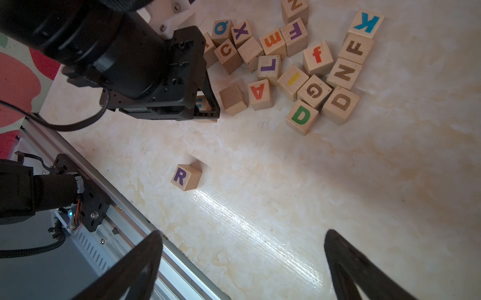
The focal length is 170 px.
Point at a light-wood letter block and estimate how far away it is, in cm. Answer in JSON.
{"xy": [301, 118], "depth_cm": 21.0}
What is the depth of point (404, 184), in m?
0.19
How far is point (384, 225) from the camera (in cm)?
19.5
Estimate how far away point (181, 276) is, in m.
0.27
